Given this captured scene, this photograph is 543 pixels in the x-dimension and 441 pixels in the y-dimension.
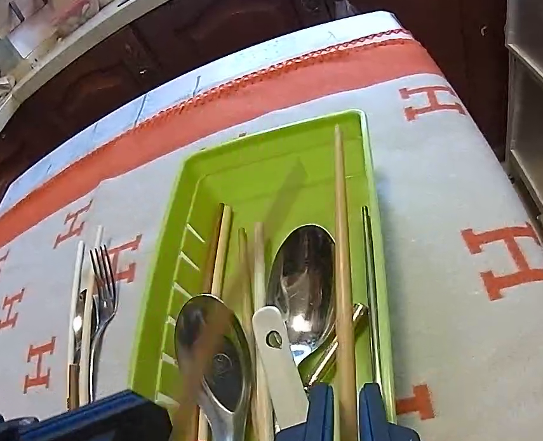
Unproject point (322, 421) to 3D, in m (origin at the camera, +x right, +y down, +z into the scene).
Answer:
(0.012, 0.050, 0.088)

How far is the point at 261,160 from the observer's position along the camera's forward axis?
9.76 inches

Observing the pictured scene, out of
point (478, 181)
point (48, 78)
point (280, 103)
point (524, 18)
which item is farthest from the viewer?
point (48, 78)

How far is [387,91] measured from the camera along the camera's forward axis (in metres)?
0.30

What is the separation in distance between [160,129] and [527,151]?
826 mm

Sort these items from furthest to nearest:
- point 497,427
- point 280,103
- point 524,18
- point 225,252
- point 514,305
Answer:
point 524,18 → point 280,103 → point 225,252 → point 514,305 → point 497,427

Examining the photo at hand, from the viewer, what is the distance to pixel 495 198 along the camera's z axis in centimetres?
20.0

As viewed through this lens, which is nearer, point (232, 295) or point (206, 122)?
point (232, 295)

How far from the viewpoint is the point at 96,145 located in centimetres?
48.2

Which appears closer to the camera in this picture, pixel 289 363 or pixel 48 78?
pixel 289 363

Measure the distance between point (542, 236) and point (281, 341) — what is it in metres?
0.88

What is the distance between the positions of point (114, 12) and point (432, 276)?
82.3cm

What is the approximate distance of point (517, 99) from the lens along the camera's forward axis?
0.76 meters

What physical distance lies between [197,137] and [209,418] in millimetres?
264

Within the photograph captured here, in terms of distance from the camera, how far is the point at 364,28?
40.9 cm

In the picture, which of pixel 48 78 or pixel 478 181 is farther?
pixel 48 78

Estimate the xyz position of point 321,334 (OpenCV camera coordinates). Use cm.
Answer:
(2.2, 5.1, 17.0)

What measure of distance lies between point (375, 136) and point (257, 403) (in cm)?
19.6

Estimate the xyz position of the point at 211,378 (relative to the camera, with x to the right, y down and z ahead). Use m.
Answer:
(-0.031, 0.074, 0.175)

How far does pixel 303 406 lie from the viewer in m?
0.14

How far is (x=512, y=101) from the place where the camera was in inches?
30.61

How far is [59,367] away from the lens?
0.844 ft

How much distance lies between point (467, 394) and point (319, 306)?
0.08 m
